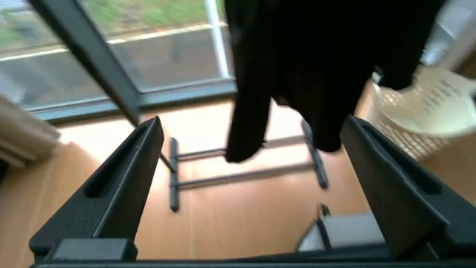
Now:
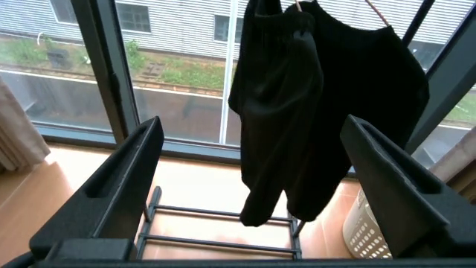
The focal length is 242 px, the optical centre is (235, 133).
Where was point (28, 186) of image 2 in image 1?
[57, 169]
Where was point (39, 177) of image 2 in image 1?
[62, 159]
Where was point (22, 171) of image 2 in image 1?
[45, 158]
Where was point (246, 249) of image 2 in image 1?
[269, 173]
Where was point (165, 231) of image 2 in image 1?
[192, 176]
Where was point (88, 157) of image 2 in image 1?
[102, 127]
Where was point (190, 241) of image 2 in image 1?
[217, 178]
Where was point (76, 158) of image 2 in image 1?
[87, 133]
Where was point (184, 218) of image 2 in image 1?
[205, 160]
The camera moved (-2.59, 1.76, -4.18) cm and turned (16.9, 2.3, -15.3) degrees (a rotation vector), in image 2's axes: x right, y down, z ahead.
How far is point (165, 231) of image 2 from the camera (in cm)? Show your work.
Match in image 1: (192, 176)
Lens distortion: small
Corrected for the turn = (192, 176) rotated by (-16.9, -2.3, 15.3) degrees = (156, 240)
Parallax in x = 156 - 165 = -9 px, too small to triangulate
Depth ≈ 121.1 cm
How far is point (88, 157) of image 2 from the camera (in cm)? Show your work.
Match in image 1: (102, 127)
Lens distortion: small
Corrected for the turn = (102, 127) rotated by (-16.9, -2.3, 15.3) degrees = (84, 161)
Parallax in x = 84 - 88 = -4 px, too small to triangulate
Depth ≈ 153.0 cm
